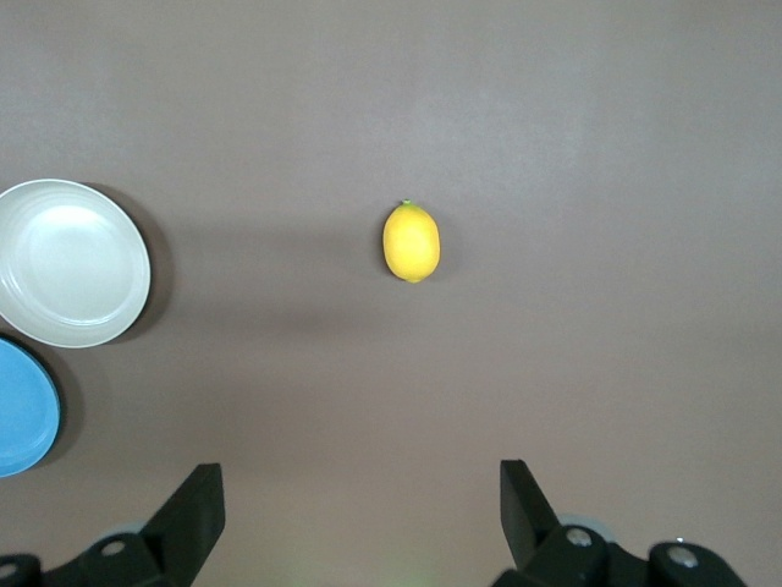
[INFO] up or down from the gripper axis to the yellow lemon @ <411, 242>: up
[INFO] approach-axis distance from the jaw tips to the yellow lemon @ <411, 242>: 358 millimeters
